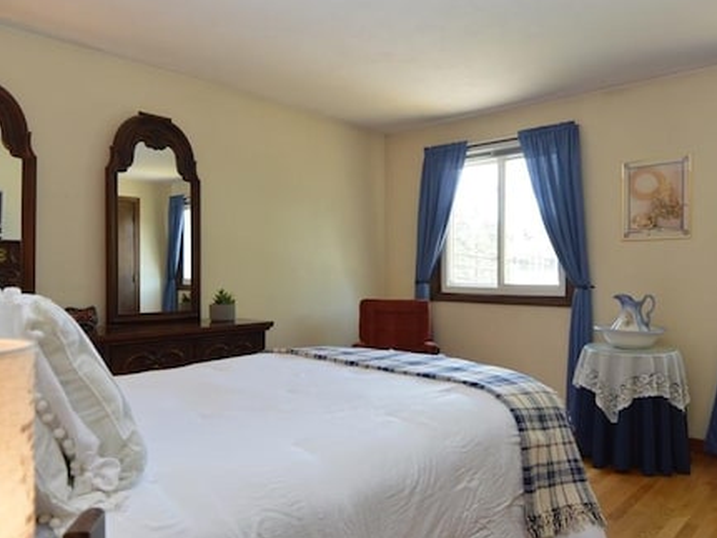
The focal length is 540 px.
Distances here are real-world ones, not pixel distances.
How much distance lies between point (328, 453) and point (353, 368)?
1.11 metres

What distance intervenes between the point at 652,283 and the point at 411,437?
291 centimetres

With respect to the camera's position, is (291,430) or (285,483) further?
(291,430)

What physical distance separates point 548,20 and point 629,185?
150cm

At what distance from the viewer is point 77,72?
3414 mm

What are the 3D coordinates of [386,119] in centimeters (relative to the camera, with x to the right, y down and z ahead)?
(26, -133, 489)

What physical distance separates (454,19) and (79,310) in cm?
267

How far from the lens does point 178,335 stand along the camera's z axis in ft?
11.1

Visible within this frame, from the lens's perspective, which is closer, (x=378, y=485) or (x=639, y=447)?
(x=378, y=485)

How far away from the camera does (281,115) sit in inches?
179

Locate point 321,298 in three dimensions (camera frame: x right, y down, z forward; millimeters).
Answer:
(-314, 270, 4842)

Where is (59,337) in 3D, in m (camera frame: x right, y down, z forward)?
(-0.64, 0.15, 1.22)

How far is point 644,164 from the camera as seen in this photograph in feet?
12.3

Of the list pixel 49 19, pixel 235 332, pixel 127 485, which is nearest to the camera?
pixel 127 485

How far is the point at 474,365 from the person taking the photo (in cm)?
241

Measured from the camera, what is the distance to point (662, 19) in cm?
286

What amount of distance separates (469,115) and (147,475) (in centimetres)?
417

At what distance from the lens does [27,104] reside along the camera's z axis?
3.23 m

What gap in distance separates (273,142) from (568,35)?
2362 millimetres

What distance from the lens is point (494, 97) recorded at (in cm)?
423

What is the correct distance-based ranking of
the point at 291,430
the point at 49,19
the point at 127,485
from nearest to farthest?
the point at 127,485 → the point at 291,430 → the point at 49,19

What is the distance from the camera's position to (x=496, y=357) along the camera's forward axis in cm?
454

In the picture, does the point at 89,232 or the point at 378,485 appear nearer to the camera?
the point at 378,485
